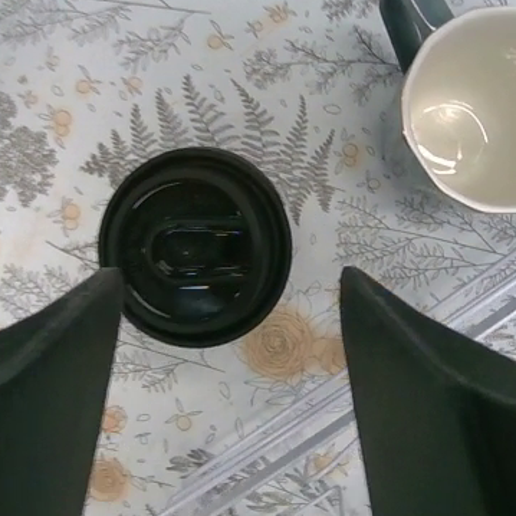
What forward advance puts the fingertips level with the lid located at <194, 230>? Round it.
about 7 centimetres
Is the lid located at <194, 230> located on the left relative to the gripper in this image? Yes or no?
yes
